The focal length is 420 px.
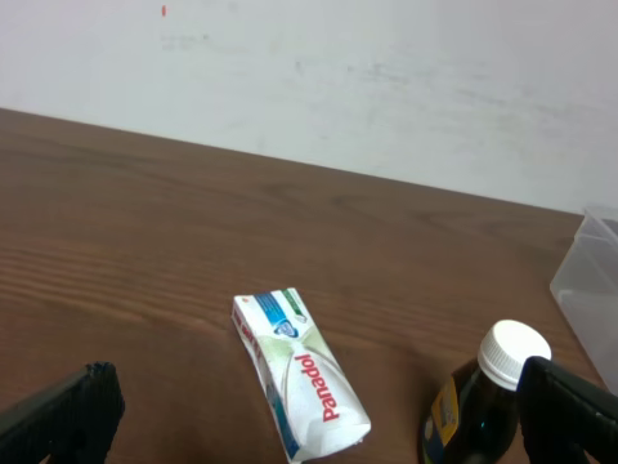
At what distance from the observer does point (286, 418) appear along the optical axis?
246 millimetres

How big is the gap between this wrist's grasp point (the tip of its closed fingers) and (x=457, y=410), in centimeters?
16.8

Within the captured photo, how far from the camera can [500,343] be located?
0.205m

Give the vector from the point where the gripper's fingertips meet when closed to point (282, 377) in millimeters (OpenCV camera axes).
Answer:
(-16, 57, 167)

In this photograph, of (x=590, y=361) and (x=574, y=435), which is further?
(x=590, y=361)

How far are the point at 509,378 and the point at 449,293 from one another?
224 millimetres

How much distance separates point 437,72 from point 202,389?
1.552 feet

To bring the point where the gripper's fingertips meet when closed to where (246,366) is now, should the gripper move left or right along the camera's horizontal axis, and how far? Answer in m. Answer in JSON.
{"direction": "left", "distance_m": 0.045}

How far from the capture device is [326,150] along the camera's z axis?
60.7 centimetres

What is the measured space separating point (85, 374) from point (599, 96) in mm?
666

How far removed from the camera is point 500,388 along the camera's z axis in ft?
0.678

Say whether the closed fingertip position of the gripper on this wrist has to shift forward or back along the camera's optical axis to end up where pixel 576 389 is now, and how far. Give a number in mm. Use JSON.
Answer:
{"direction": "back", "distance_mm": 20}

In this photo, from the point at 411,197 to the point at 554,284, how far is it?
213 millimetres

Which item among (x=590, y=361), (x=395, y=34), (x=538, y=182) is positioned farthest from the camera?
(x=538, y=182)

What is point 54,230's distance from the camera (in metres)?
0.395

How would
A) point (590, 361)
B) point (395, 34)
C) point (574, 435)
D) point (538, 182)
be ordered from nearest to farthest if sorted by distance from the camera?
point (574, 435)
point (590, 361)
point (395, 34)
point (538, 182)

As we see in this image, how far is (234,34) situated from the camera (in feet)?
1.739

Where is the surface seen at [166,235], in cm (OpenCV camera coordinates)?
(-14.2, 0.3, 41.8)

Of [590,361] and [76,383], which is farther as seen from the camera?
[590,361]

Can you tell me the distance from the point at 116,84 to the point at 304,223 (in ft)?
1.096

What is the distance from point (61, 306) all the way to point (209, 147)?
0.349 m

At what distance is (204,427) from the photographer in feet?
0.846

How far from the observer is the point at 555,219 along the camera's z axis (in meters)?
0.615

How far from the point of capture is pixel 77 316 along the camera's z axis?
0.312 metres

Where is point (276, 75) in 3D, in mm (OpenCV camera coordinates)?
(-44, -208, 555)

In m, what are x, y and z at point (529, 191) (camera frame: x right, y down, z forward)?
(0.332, -0.061, 0.626)

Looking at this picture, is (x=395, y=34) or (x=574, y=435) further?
(x=395, y=34)
